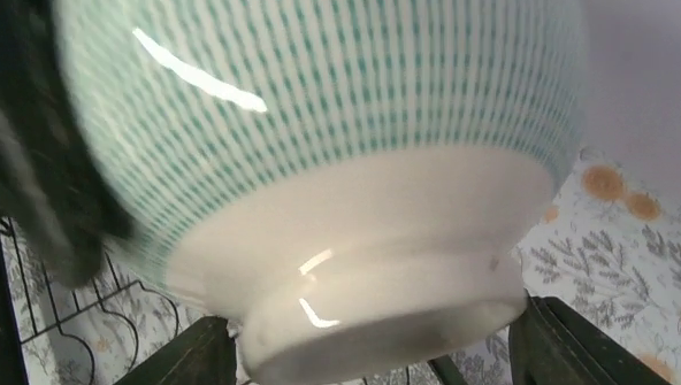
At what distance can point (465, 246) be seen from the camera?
0.073 metres

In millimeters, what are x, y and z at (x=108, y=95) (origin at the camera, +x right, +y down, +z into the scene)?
(-30, -13, 65)

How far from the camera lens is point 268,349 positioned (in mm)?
76

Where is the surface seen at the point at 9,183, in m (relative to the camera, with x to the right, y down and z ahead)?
(-0.046, -0.001, 0.070)

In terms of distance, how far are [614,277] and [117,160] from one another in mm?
454

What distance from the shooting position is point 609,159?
485mm

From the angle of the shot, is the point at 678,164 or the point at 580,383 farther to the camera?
the point at 678,164

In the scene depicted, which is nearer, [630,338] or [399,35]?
[399,35]

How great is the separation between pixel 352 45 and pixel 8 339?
0.429 metres

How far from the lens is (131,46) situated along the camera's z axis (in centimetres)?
6.2

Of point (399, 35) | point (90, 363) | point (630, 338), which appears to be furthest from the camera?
point (90, 363)

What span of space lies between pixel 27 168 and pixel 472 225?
0.061 m

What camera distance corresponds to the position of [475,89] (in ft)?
0.214

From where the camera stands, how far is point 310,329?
0.070m

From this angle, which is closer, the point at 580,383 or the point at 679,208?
the point at 580,383

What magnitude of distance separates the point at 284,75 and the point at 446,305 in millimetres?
38

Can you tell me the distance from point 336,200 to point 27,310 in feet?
1.614

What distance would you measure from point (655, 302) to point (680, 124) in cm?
15.2

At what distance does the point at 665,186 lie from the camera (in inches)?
17.91

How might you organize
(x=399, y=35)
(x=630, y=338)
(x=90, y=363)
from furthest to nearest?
(x=90, y=363)
(x=630, y=338)
(x=399, y=35)

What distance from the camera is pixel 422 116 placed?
6.4cm

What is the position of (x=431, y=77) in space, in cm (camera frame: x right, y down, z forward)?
(1.2, -1.5, 6.2)

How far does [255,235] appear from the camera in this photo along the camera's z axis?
0.223 ft
